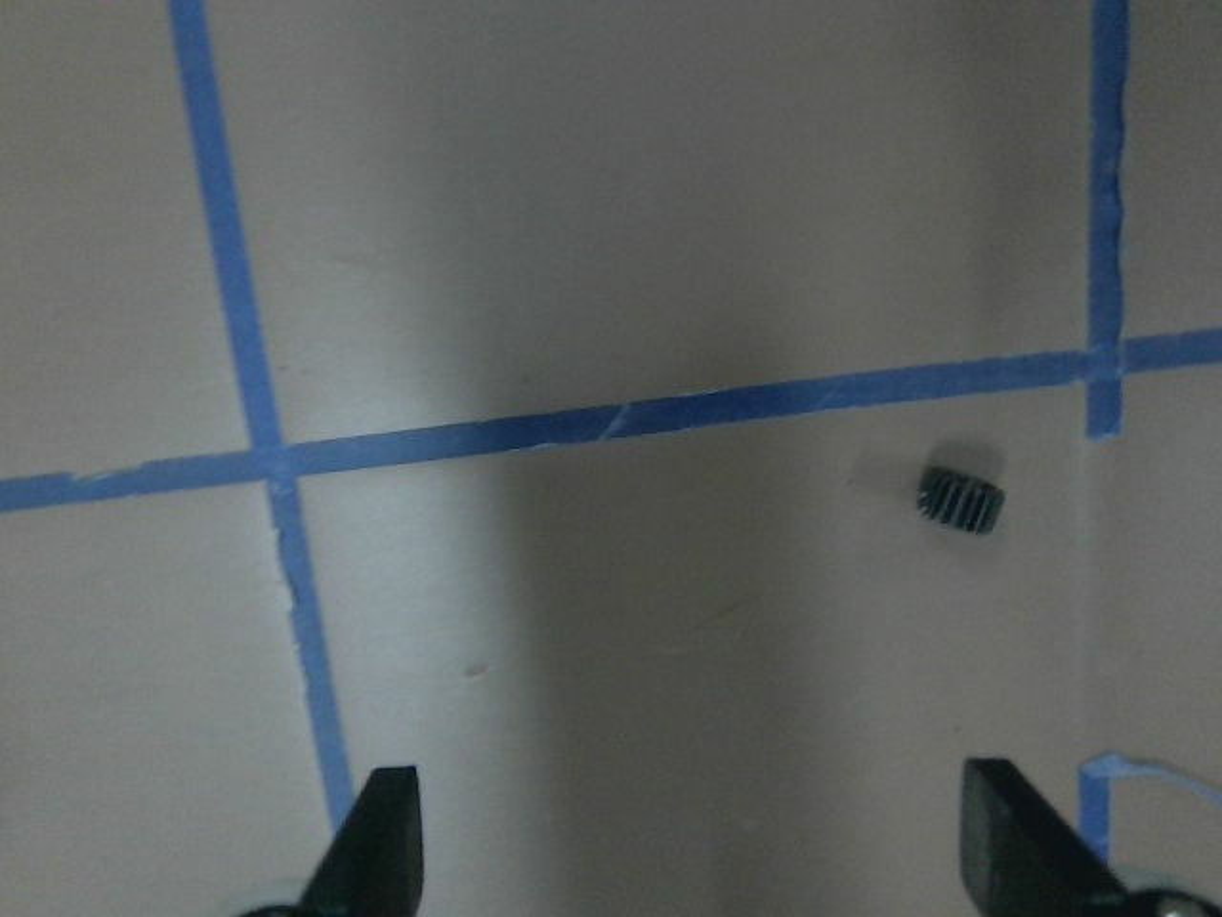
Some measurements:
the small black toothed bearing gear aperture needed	24 mm
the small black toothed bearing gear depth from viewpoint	254 mm
